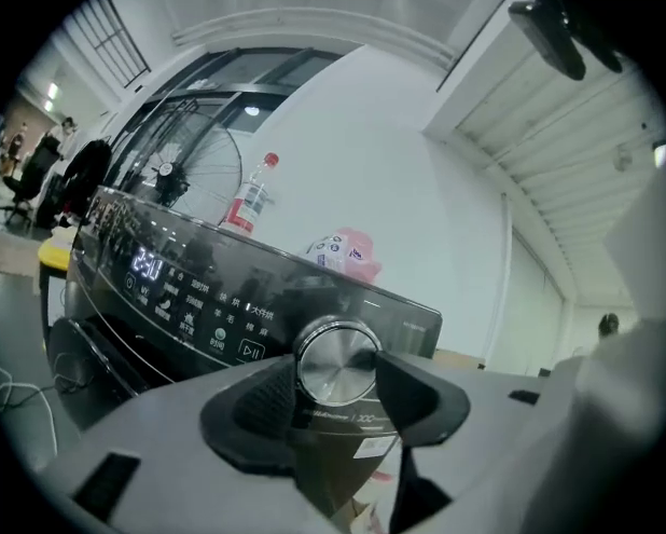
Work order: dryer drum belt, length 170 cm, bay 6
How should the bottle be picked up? Grip its body gently and keep it upright
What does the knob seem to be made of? Brushed metal, or a metal-look finish
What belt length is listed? 170 cm
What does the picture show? A gripper holds the round silver knob on a dark appliance control panel, with a bottle and a pink-and-white package on top and a white wall behind.
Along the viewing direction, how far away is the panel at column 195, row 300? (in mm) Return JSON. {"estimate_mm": 96}
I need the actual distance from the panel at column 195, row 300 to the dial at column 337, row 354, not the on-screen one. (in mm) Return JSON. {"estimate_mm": 108}
